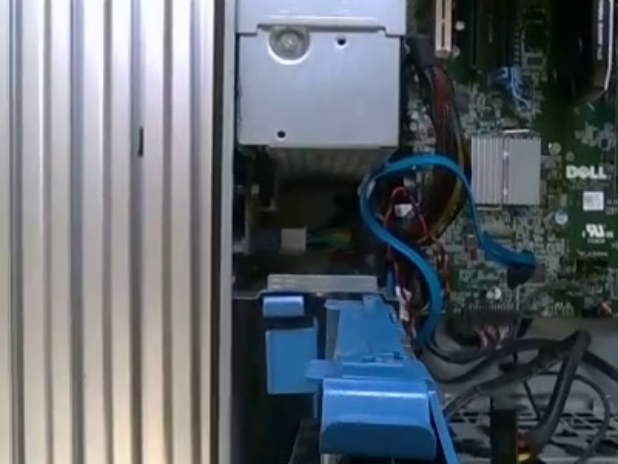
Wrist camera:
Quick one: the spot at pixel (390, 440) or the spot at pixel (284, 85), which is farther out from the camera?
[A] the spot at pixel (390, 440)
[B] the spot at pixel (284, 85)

[B]

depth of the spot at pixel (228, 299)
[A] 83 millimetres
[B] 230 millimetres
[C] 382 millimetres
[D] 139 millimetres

[B]

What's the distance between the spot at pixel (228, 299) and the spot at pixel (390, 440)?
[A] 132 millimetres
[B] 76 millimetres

[A]

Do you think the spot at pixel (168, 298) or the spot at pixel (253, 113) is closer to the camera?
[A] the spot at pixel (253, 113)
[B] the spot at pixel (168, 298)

[A]

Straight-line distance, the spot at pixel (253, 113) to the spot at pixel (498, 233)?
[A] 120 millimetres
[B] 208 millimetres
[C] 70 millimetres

[B]

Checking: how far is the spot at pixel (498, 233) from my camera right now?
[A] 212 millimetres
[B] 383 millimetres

[B]

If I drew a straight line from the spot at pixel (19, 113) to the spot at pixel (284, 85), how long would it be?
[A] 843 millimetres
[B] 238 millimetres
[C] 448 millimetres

[B]

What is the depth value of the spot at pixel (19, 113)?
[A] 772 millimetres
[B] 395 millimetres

[B]

